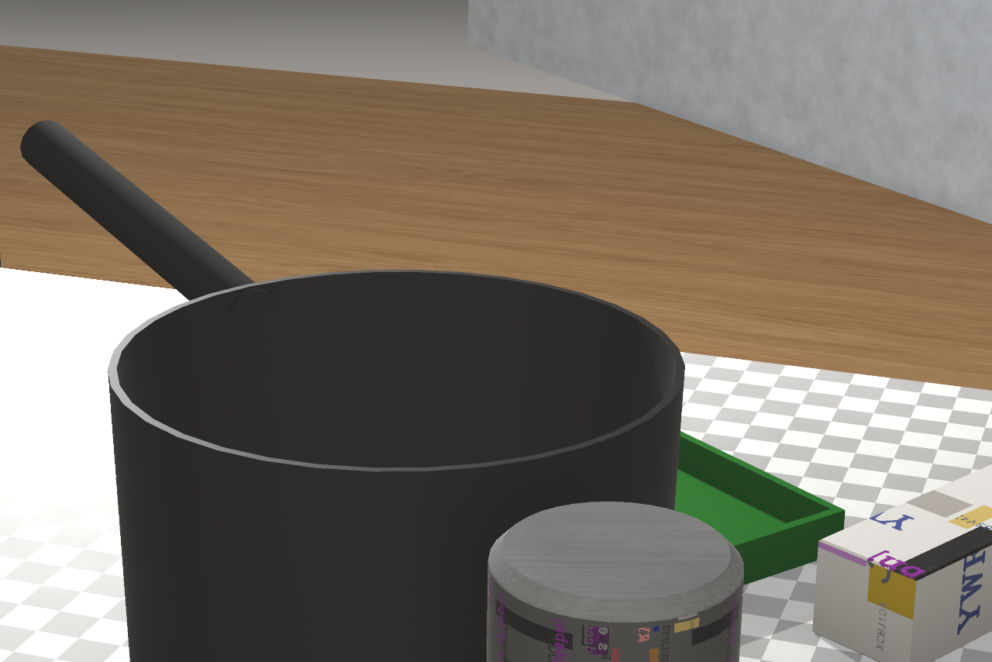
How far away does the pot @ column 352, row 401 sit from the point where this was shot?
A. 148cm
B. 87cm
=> B
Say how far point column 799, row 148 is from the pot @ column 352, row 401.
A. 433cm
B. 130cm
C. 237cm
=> A
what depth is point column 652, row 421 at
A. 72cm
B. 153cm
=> A
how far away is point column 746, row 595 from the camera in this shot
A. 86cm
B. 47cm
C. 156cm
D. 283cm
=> A
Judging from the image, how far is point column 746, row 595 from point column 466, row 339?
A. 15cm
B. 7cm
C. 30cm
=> A
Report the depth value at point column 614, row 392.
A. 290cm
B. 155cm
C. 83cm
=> C
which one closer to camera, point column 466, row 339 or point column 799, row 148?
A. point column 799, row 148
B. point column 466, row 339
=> B
